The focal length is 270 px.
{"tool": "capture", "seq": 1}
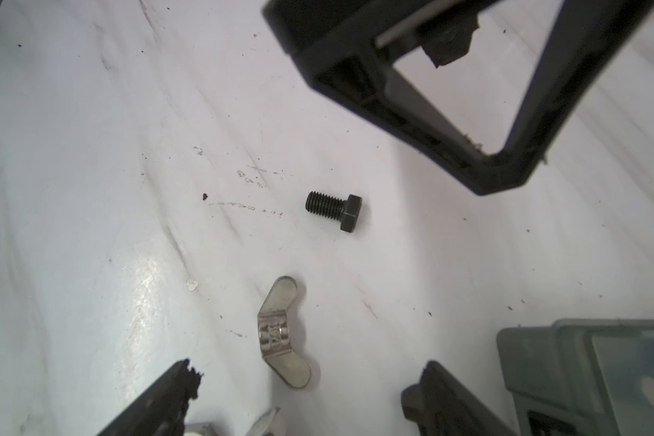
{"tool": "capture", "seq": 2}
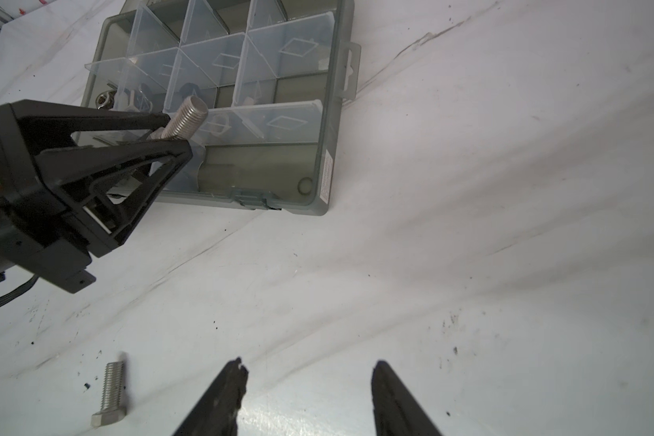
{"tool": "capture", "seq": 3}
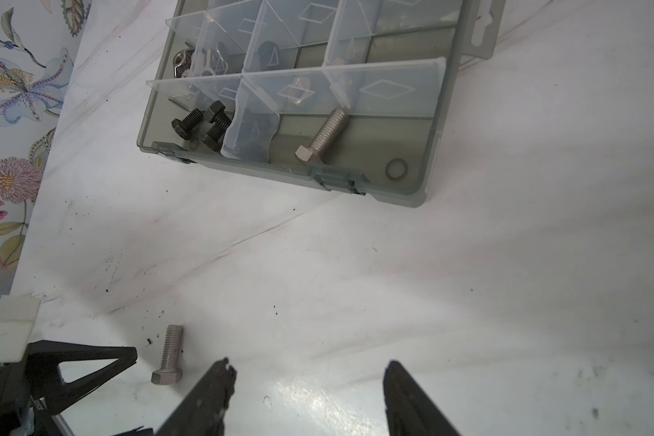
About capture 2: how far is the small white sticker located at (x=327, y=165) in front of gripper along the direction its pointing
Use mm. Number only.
131
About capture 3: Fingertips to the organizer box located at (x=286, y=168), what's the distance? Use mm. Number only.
124
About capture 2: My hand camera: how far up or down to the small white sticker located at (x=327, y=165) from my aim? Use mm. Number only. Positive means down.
-35
